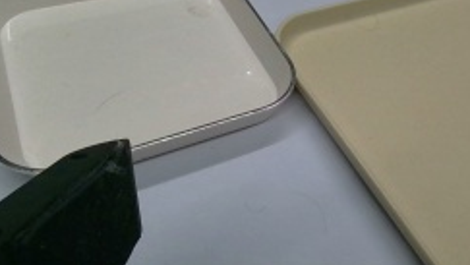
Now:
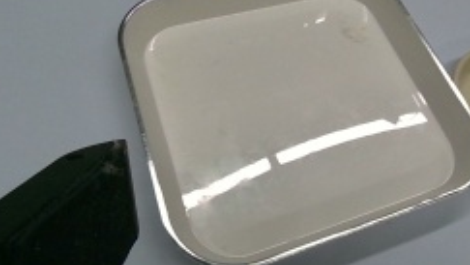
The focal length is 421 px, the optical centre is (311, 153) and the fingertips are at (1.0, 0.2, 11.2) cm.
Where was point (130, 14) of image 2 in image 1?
out of view
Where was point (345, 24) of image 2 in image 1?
[191, 4]
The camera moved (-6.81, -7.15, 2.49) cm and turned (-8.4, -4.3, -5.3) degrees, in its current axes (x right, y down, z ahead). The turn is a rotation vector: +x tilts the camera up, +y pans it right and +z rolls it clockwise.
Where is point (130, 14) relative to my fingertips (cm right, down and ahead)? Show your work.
Same point in image 1: out of view, so can't triangulate
Estimated depth ≈ 20.8 cm
Right of the camera = (x − centre x) × depth ÷ focal length = (130 − 311) × 20.8 ÷ 421 = -8.9 cm
Down from the camera = (y − centre y) × depth ÷ focal length = (14 − 153) × 20.8 ÷ 421 = -6.9 cm
Offset = (right, down, depth) − fingertips = (-8.9, -6.9, 20.8) − (1.0, 0.2, 11.2) = (-9.9, -7.1, 9.6) cm
Between the fingers? no
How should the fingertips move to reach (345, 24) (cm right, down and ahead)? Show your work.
Same point in image 1: (191, 4)
Lens distortion: small
With the camera's turn undone = (191, 4) rotated by (8.4, 4.3, 5.3) degrees = (235, -76)
Parallax in x = 235 − 345 = -110 px
Pixels from centre = 235 − 311 = -76 px
Depth = (focal length × move right − pixels from centre × move ahead) ÷ parallax = (421 × (-6.81) − (-76) × 2.49) ÷ (-110) = (-2867.01 − (-189.24)) ÷ (-110) = -2677.77 ÷ (-110) = 24.3 cm
Right of the camera = (x − centre x) × depth ÷ focal length = (345 − 311) × 24.3 ÷ 421 = 2.0 cm
Down from the camera = (y − centre y) × depth ÷ focal length = (24 − 153) × 24.3 ÷ 421 = -7.4 cm
Offset = (right, down, depth) − fingertips = (2.0, -7.4, 24.3) − (1.0, 0.2, 11.2) = (1.0, -7.6, 13.1) cm
Between the fingers? no
